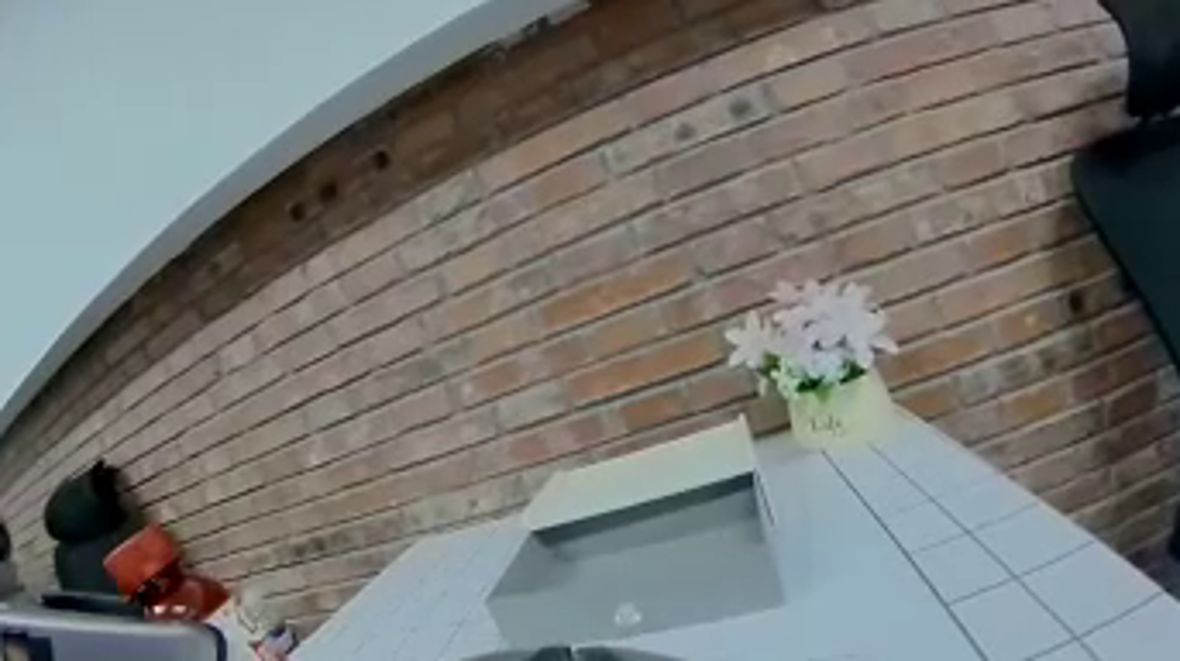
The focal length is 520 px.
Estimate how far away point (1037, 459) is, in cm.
62.6
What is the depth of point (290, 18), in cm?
62.3
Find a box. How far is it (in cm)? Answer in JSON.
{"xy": [651, 538], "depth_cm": 51.9}
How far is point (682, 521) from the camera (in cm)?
50.5
